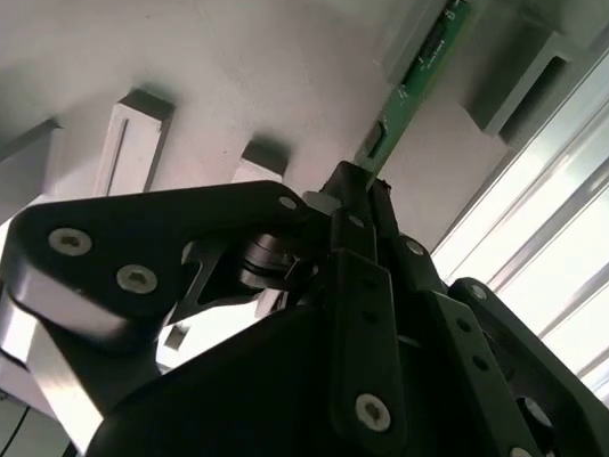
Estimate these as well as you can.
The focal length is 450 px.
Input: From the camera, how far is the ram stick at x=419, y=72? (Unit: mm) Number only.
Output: 137
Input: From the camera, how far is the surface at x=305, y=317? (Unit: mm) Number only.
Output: 87
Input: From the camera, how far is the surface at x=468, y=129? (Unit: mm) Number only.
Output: 164
